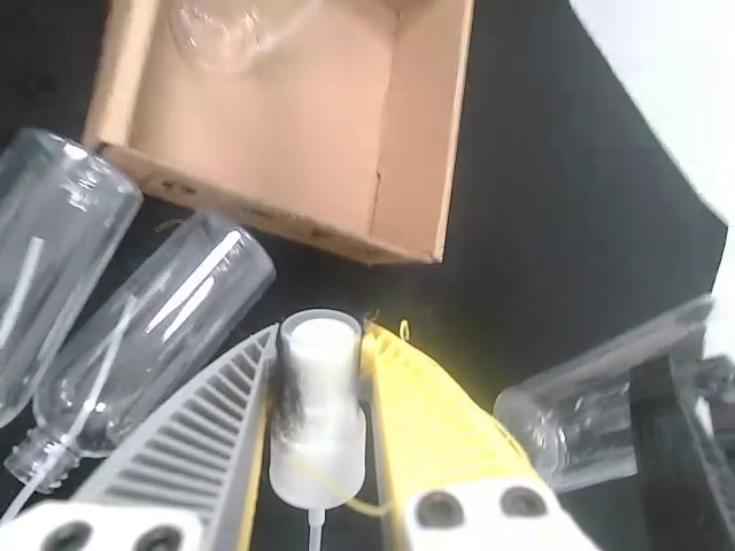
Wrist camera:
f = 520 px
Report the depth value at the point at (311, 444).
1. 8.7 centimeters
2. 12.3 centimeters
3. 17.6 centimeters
2. 12.3 centimeters
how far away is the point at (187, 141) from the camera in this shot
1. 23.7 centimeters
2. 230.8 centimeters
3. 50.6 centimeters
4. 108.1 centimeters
1. 23.7 centimeters
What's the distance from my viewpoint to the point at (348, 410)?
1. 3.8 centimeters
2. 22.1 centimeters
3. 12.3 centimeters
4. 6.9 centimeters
3. 12.3 centimeters
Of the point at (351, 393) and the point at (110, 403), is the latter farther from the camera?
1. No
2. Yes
2. Yes
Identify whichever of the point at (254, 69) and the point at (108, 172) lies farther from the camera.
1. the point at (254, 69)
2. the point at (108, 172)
1. the point at (254, 69)
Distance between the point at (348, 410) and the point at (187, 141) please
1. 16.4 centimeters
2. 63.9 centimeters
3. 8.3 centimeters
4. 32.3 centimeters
1. 16.4 centimeters
